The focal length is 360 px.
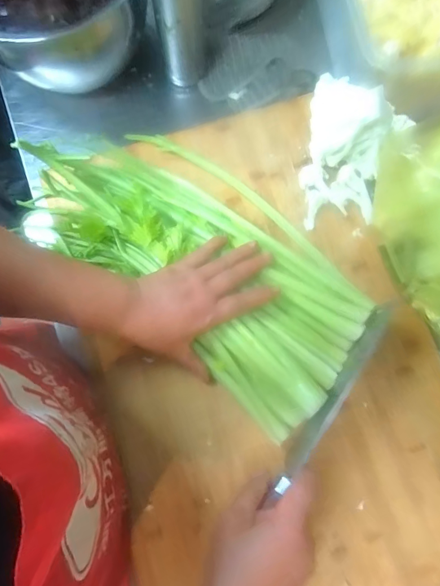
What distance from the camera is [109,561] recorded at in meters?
0.277

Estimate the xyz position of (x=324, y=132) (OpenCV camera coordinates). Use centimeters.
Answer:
(12.5, -19.3, 43.1)

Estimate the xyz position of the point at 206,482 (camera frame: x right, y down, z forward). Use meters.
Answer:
(-0.014, 0.203, 0.385)

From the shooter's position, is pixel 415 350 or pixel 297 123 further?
pixel 297 123

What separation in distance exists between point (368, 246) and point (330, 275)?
70 millimetres

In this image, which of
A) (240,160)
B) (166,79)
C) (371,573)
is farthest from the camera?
(166,79)

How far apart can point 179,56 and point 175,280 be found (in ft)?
1.073

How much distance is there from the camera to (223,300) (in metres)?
0.374

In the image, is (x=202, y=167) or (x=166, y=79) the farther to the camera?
(x=166, y=79)

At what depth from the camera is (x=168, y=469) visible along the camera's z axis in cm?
39.1

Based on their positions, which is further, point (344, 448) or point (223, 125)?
point (223, 125)

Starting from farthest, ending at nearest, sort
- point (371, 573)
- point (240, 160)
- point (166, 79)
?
1. point (166, 79)
2. point (240, 160)
3. point (371, 573)

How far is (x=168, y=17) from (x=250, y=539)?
553mm

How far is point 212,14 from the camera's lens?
526 millimetres

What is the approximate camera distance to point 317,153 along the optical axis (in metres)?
0.443

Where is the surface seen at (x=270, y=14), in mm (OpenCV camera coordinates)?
(81, -448, 577)

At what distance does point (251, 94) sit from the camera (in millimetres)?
503

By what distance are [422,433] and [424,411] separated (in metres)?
0.025

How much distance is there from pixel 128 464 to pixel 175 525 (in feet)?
0.278

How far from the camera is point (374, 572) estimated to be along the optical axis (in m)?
0.372

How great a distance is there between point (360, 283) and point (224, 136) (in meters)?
0.257

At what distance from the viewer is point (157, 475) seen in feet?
1.275

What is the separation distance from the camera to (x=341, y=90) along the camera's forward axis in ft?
1.352
